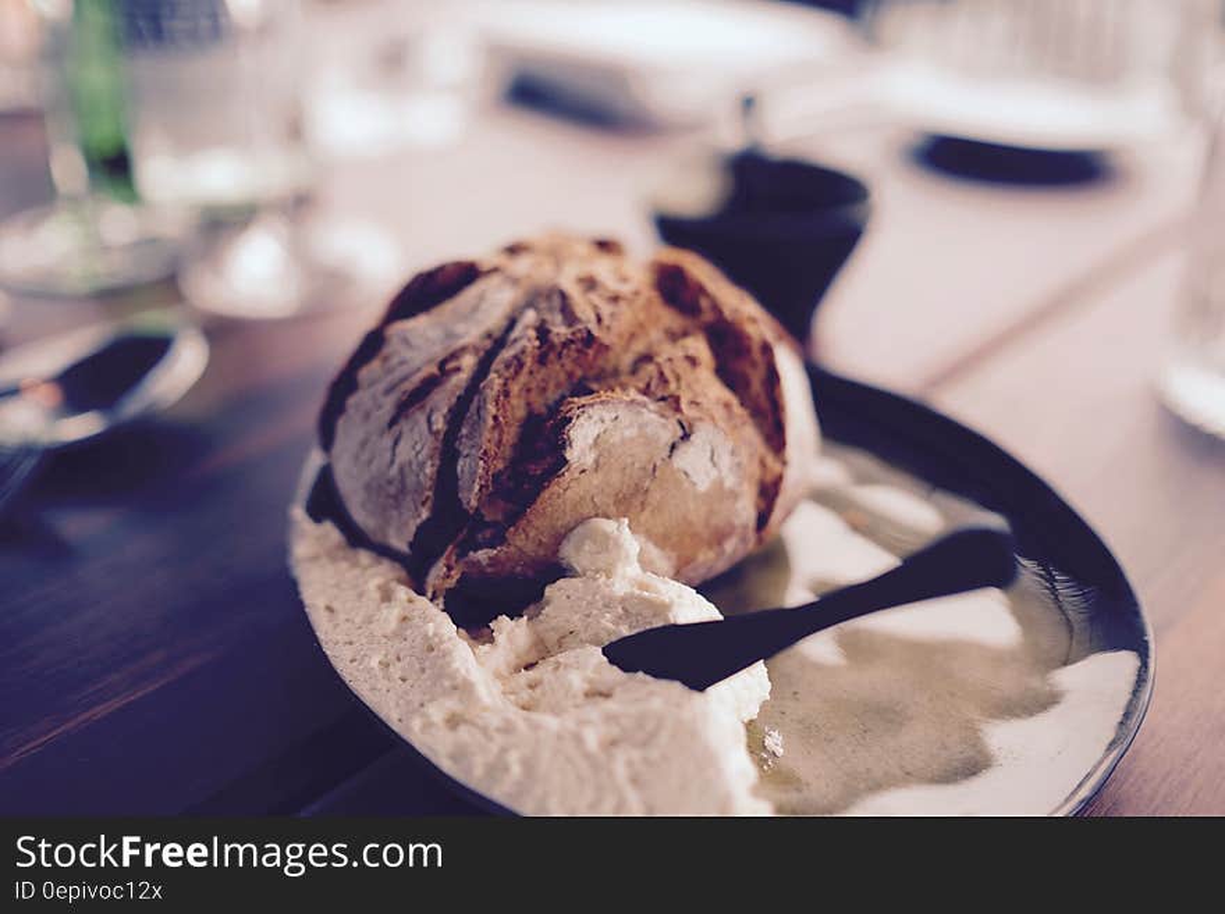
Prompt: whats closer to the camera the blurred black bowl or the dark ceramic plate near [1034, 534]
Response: dark ceramic plate

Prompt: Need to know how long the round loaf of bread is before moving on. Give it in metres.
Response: 0.112

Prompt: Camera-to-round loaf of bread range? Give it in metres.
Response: 0.359

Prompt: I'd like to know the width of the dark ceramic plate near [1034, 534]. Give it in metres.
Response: 0.205

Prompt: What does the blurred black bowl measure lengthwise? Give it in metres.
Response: 0.060

